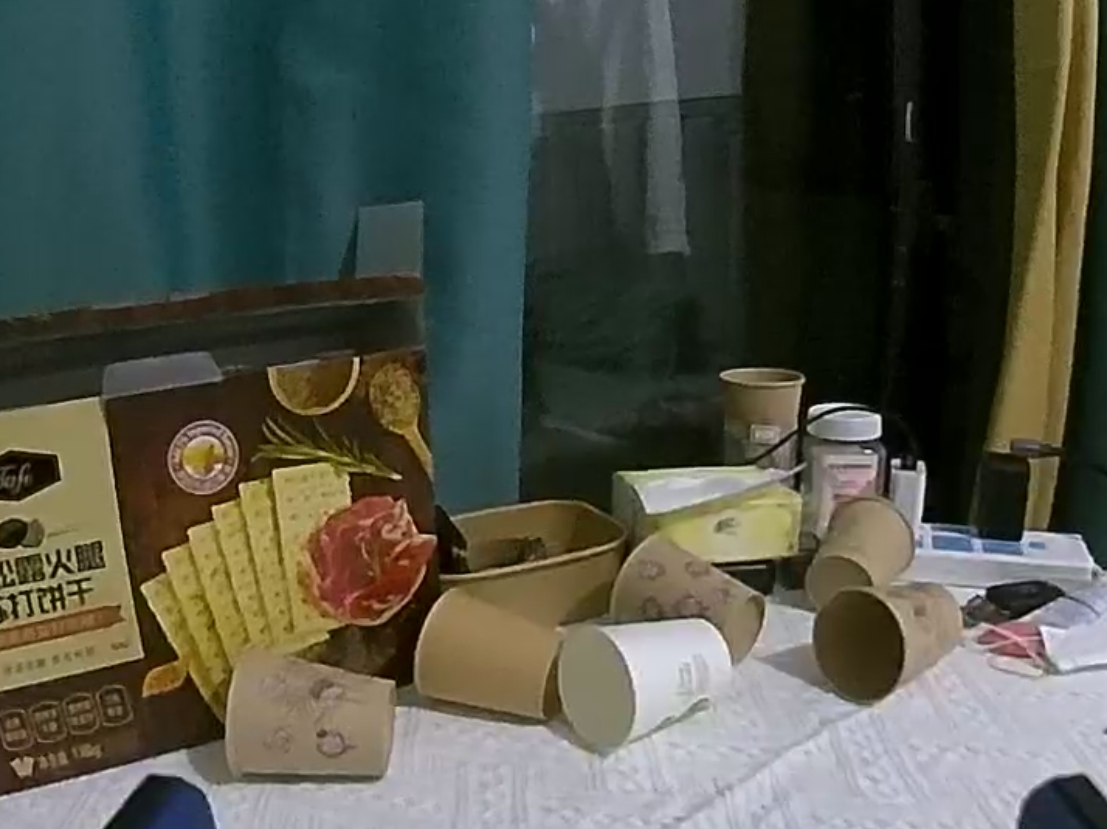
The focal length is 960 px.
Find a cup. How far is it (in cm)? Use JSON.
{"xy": [627, 677], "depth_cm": 50.5}
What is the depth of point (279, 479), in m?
0.518
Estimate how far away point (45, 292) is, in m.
0.505
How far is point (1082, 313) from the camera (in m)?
1.136
